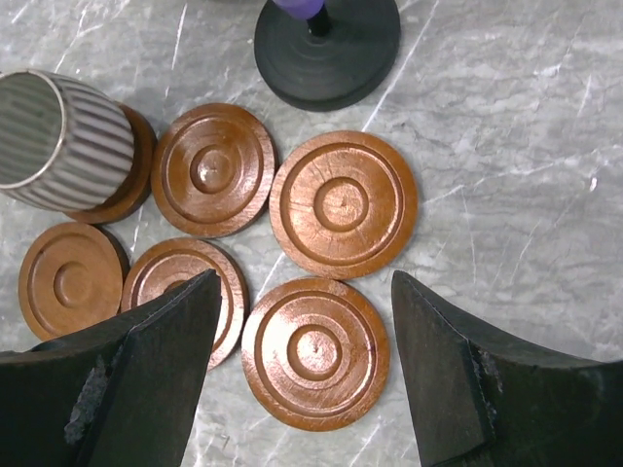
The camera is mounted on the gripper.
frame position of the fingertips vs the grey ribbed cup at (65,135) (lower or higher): Lower.
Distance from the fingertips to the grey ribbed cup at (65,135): 20.6 cm.
